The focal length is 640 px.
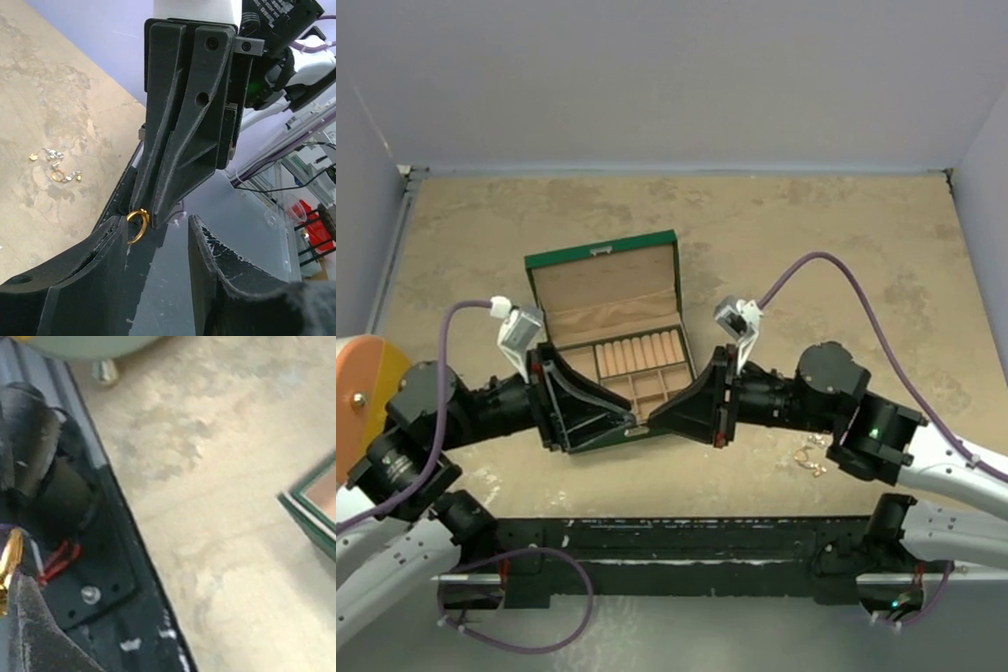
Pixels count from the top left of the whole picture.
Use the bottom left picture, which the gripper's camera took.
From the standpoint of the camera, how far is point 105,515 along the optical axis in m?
0.515

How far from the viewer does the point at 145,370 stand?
0.587 meters

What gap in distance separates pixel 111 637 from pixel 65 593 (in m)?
0.056

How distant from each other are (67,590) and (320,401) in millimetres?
226

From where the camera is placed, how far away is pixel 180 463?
0.516m

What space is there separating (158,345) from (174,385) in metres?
0.055

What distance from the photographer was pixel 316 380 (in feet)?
1.617

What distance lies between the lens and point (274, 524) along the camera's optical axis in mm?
453

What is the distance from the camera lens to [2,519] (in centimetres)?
45.1

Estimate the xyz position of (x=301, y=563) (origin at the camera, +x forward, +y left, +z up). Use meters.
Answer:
(0.431, -0.079, -0.038)

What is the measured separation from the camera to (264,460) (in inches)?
18.90

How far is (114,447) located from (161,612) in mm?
167

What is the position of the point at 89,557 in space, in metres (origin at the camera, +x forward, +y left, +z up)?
(0.501, 0.062, -0.042)

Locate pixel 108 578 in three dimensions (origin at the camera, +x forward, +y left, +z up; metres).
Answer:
(0.483, 0.046, -0.056)

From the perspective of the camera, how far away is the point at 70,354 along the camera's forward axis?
54.7 cm

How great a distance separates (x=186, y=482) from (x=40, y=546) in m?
0.127

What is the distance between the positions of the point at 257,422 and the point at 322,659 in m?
0.183

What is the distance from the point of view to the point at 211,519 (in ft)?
1.571
